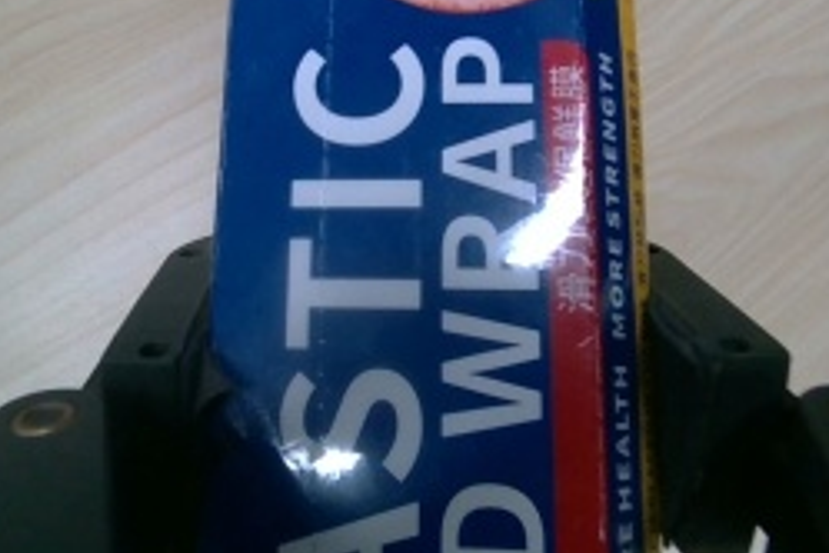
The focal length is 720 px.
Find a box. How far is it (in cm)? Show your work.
Location: (434, 498)
Edge pixels: (218, 239), (640, 239)
Apparent size = 640 − 218 = 422 px
Physical size ≈ 4.7 cm
Depth = focal length × physical size / apparent size = 720 × 4.7 / 422 = 8.0 cm
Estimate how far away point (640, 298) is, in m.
0.080
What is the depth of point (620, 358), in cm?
7.6
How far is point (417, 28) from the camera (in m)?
0.084
